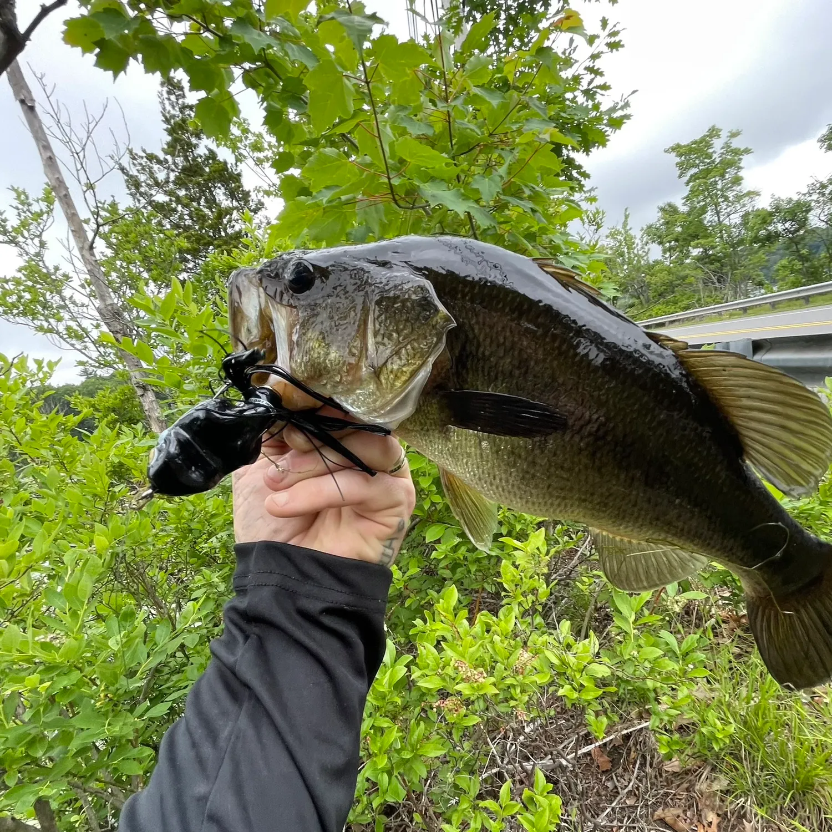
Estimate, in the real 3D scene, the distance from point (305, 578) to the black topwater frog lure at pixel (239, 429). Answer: roughly 10.0 cm
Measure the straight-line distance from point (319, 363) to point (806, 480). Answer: roughly 33.5 cm
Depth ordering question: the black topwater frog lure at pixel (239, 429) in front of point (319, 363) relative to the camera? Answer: yes
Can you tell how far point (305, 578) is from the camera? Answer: roughly 31.9 cm
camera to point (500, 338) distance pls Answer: roughly 34.1 cm
